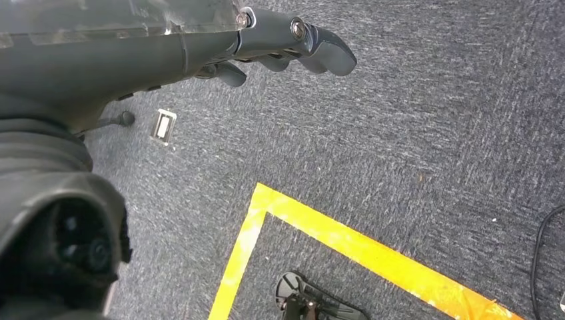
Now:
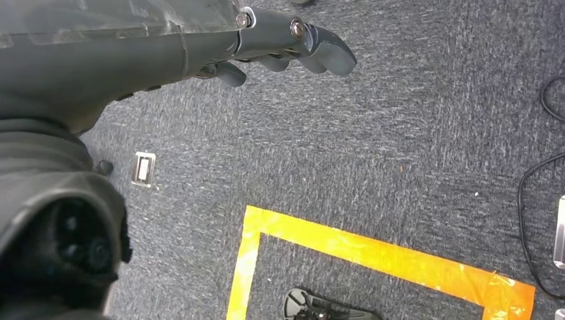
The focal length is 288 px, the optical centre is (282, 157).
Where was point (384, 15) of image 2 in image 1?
[437, 11]
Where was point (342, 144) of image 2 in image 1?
[365, 140]
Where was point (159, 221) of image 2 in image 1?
[171, 180]
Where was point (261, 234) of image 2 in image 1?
[267, 213]
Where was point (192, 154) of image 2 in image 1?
[212, 121]
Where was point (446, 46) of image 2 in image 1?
[499, 57]
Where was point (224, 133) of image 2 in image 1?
[247, 106]
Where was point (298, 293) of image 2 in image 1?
[292, 277]
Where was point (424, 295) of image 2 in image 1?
[416, 307]
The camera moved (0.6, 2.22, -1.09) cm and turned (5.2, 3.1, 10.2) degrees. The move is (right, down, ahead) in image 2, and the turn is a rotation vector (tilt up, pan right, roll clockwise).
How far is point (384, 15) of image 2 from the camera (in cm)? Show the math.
Same point in image 1: (437, 11)
Lens distortion: small
With the camera's turn undone = (437, 11) rotated by (-5.2, -3.1, -10.2) degrees = (388, 24)
Disparity in y = 24 − 15 = 9 px, too small to triangulate
Depth by eye ≈ 60.3 cm
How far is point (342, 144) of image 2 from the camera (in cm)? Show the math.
Same point in image 1: (365, 140)
Lens distortion: small
With the camera's turn undone = (365, 140) rotated by (-5.2, -3.1, -10.2) degrees = (346, 153)
Disparity in y = 153 − 144 = 9 px, too small to triangulate
Depth by eye ≈ 61.7 cm
